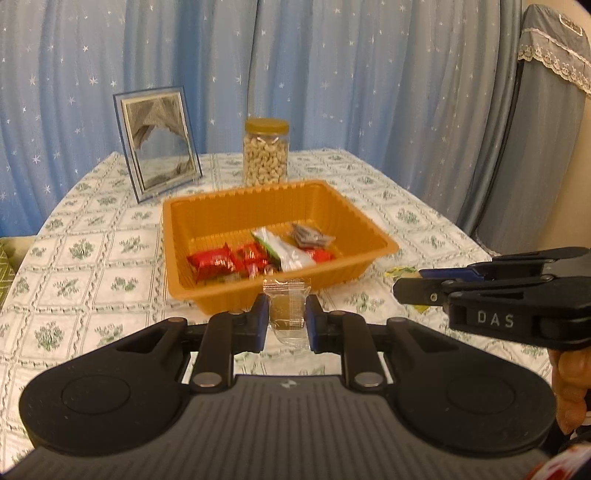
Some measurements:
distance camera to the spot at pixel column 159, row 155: 49 cm.
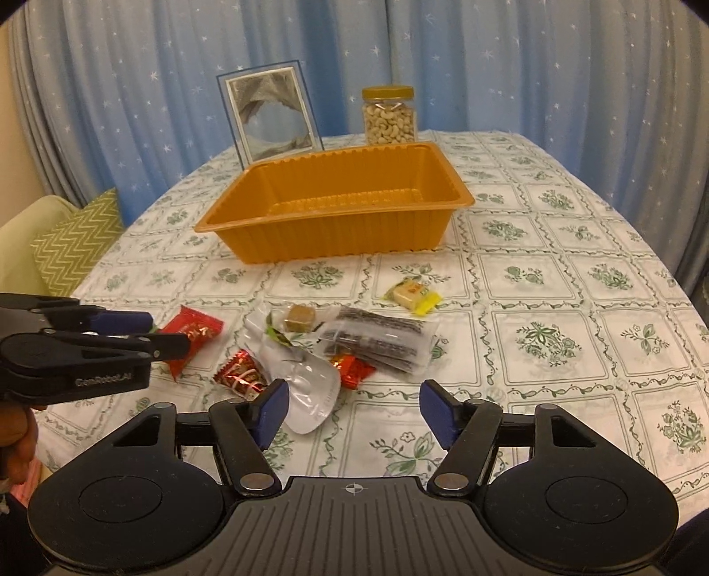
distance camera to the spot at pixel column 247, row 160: 55 cm.
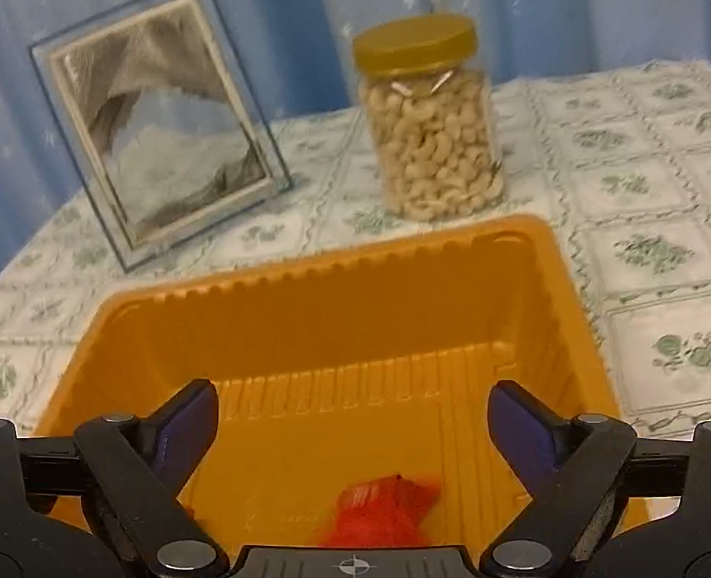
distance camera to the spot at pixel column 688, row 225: 34 cm.
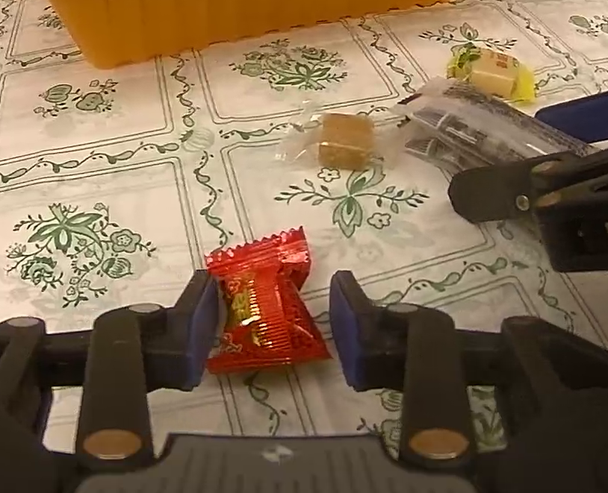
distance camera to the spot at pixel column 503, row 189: 17 cm.
